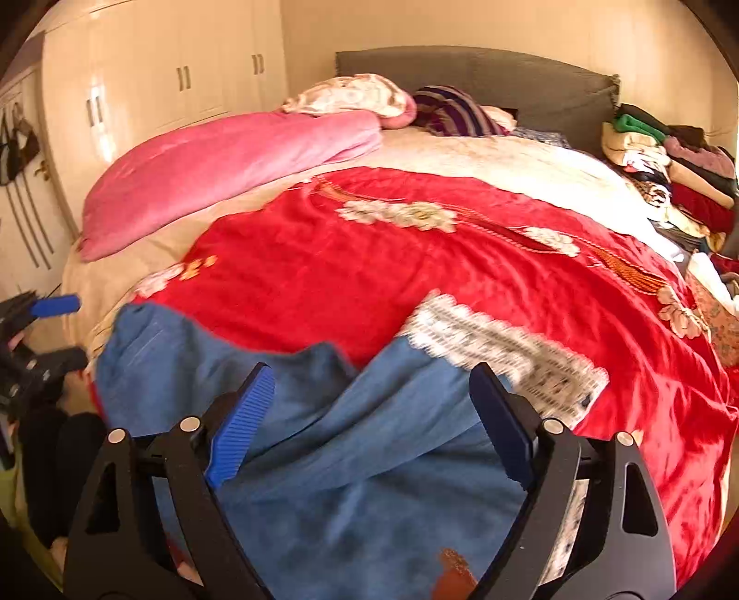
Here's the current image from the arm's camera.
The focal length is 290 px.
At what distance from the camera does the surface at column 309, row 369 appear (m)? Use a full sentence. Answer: Along the camera's viewing axis, the surface at column 309, row 369 is 0.225 meters out.
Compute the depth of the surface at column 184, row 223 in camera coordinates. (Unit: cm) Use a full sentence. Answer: Seen from the camera, the surface at column 184, row 223 lies at a depth of 55.8 centimeters.
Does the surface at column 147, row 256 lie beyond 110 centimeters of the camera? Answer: No.
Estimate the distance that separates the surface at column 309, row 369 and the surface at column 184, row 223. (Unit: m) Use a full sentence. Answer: The distance from the surface at column 309, row 369 to the surface at column 184, row 223 is 0.559 meters.
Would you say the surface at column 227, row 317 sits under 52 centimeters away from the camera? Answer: Yes.
